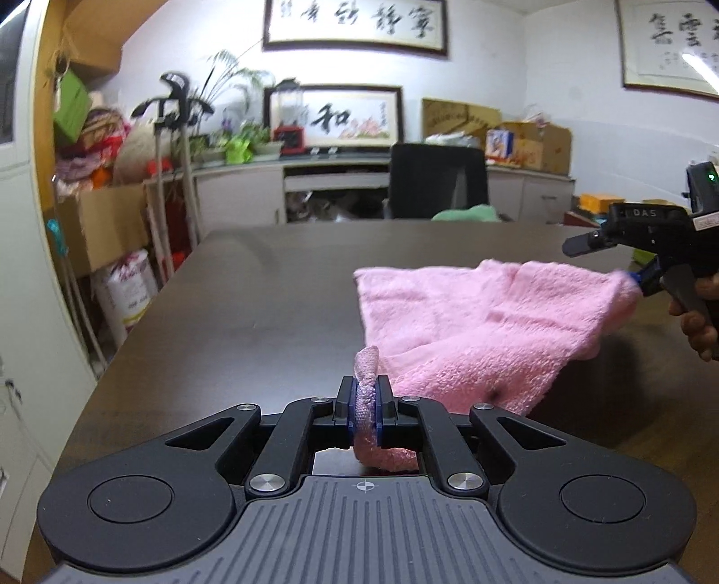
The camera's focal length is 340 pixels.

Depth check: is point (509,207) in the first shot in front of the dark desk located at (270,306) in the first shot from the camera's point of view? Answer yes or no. No
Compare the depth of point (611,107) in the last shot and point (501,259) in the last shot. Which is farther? Point (611,107) in the last shot
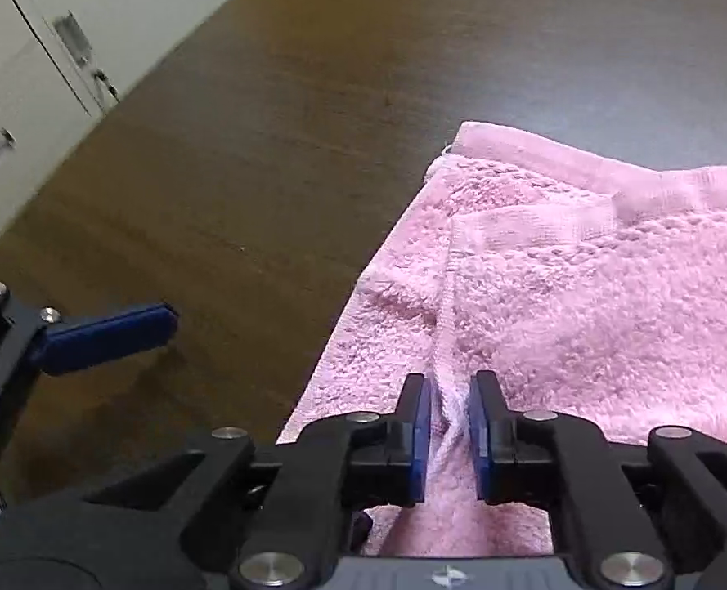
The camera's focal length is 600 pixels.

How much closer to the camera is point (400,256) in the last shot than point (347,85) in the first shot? 152.9 cm
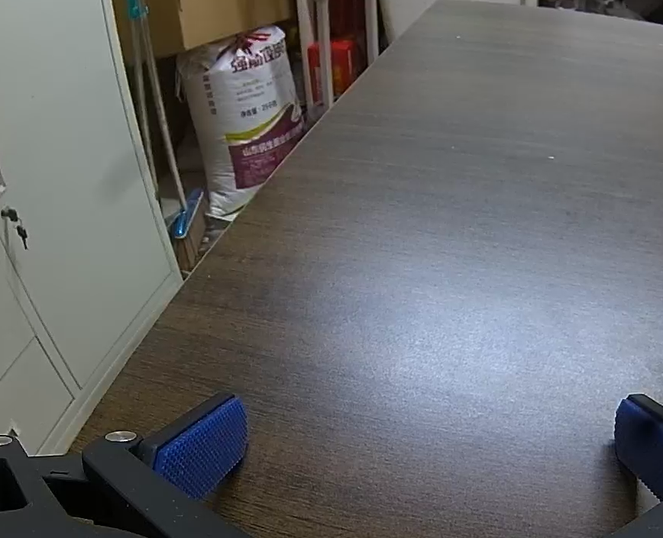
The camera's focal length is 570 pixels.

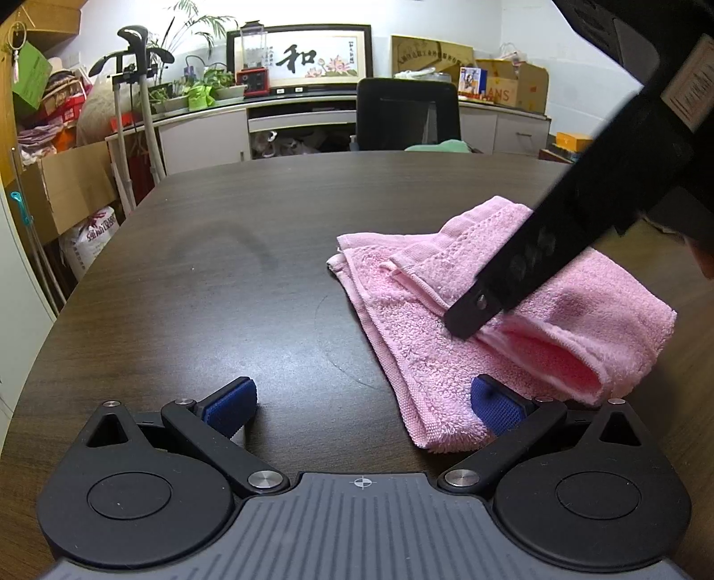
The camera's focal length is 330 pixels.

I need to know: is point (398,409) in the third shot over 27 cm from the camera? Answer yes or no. No
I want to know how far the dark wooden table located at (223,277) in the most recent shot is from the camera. Around 23.6 cm
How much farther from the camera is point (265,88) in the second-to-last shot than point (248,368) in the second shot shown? 127.6 cm
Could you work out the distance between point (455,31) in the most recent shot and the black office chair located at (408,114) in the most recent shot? Around 116.0 cm
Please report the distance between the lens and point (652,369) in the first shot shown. Around 21.9 cm
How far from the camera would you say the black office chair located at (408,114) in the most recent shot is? Around 123.9 cm
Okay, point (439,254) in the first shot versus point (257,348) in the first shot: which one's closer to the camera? Point (257,348) in the first shot
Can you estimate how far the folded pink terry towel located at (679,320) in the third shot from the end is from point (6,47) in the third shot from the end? Around 105.6 cm
